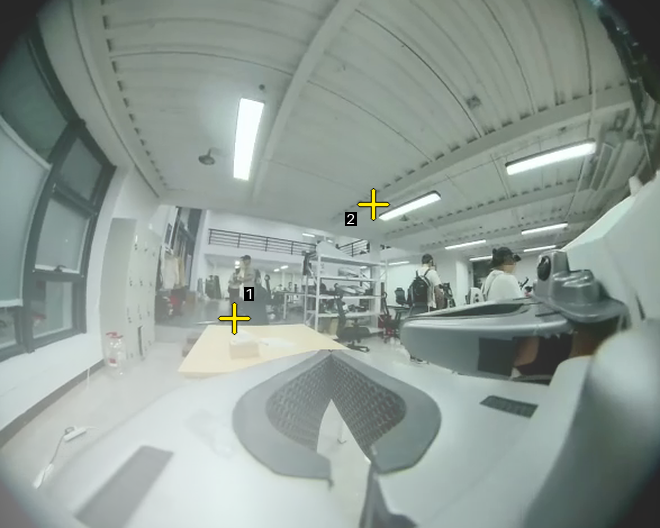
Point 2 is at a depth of 2.91 m.
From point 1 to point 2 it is 4.08 m.
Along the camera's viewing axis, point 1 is 3.80 m out.
